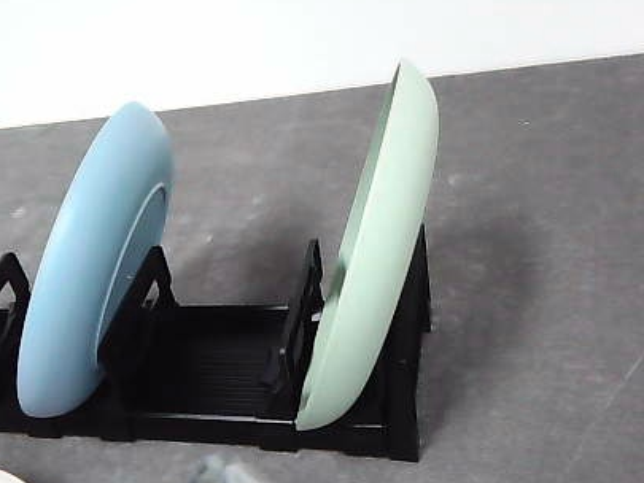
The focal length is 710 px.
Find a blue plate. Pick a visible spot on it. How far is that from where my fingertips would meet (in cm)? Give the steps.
Where the fingertips would meet: pixel (225, 482), depth: about 13.4 cm
Blue plate: pixel (112, 215), depth: about 35.7 cm
Ahead = object depth - fingertip depth = 35.7 - 13.4 = 22.3 cm
Right of the fingertips: about -5.7 cm
Down from the fingertips: about -9.1 cm
Total distance = sqrt(ahead^2 + right^2 + down^2) = sqrt(22.3^2 + (-5.7)^2 + (-9.1)^2) = 24.8 cm
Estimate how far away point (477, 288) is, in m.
0.490
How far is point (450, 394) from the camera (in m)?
0.428
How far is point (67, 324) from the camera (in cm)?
36.1
